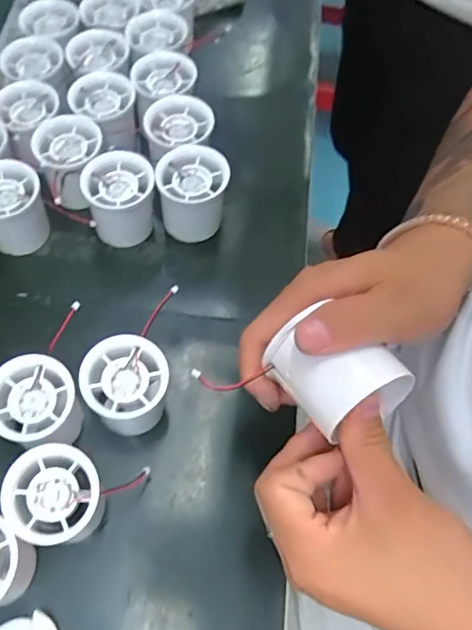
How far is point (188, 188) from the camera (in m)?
0.38
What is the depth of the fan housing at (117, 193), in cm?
41.1
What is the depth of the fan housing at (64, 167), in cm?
42.1
